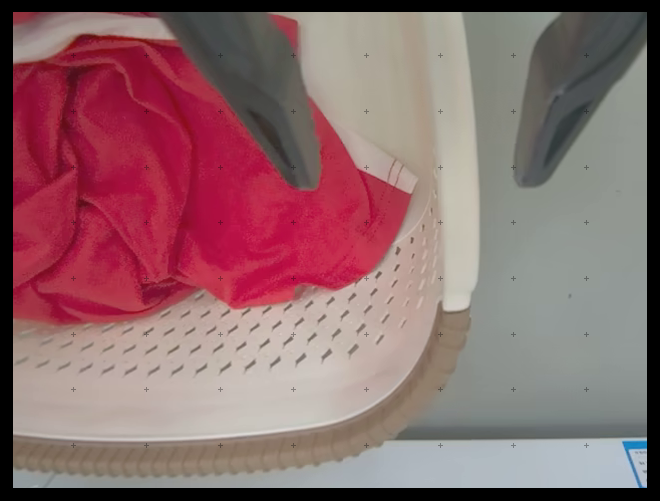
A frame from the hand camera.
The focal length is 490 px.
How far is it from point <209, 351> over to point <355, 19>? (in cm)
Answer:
Around 19.1 cm.
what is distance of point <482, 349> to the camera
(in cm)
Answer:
The depth is 32.2 cm.
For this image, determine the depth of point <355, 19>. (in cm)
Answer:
Point <355, 19> sits about 26.3 cm away.
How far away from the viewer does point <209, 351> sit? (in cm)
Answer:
26.8 cm.
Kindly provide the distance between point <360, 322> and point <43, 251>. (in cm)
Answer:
roughly 15.7 cm
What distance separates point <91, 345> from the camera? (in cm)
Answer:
28.6 cm or so.
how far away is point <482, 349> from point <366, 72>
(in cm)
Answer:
My estimate is 19.0 cm.
